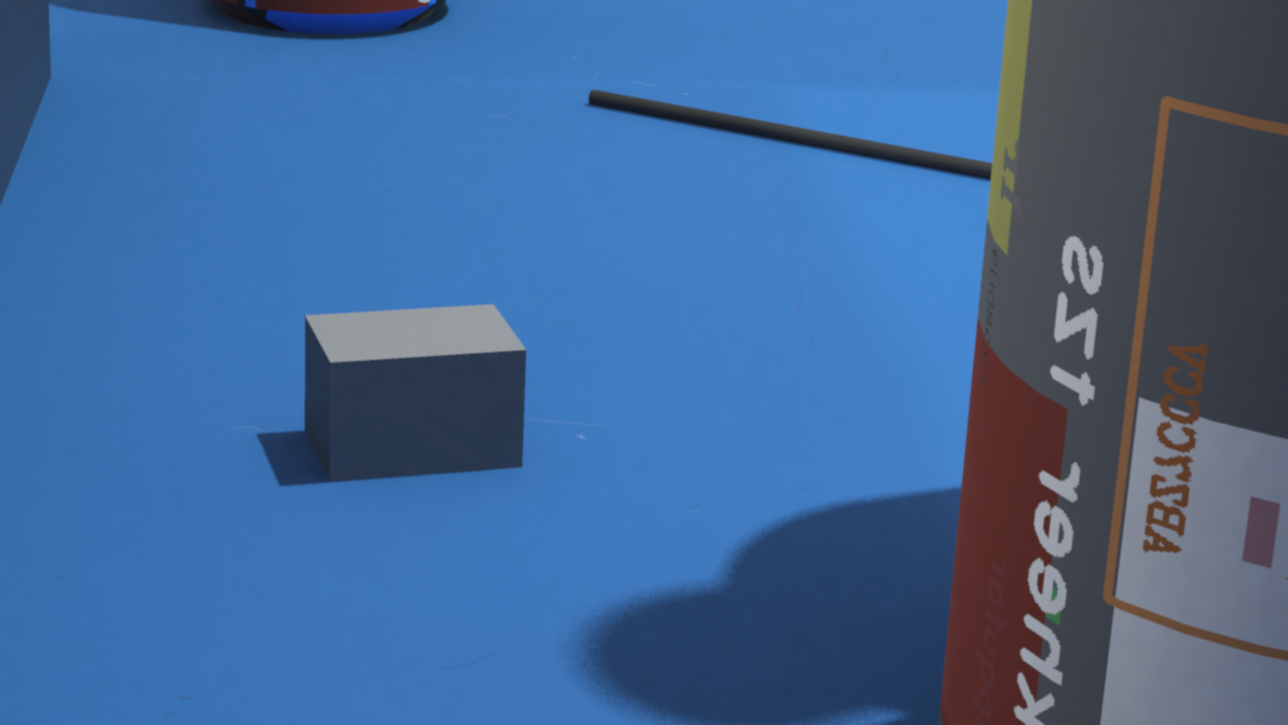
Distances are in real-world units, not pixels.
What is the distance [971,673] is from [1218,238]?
64mm

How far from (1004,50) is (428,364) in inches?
5.06

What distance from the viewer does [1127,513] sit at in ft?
0.895

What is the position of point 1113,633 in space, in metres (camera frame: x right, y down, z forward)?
(0.047, 0.027, 0.277)

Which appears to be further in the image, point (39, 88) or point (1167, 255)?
point (39, 88)

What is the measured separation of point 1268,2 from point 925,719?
0.389 feet

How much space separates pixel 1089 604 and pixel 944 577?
0.097m

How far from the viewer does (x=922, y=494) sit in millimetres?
402

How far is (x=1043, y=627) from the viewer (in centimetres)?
28.6

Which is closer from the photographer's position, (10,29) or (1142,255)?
(1142,255)

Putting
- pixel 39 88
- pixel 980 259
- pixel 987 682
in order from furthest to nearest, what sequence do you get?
pixel 39 88
pixel 980 259
pixel 987 682

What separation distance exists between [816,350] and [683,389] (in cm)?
2.9

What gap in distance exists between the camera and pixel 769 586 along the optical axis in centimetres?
37.1

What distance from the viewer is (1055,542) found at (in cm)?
28.2

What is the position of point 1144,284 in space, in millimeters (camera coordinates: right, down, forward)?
(47, -7, 265)

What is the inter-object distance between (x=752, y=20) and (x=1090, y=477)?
391 millimetres

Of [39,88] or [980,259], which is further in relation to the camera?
[39,88]

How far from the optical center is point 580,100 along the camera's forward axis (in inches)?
23.04

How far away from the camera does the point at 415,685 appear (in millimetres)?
340

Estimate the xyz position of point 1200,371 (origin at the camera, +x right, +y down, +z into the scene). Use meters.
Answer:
(0.052, 0.001, 0.263)

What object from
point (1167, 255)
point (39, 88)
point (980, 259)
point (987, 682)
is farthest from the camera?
point (39, 88)

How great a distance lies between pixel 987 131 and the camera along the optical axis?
57.8cm

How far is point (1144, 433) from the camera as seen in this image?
269mm
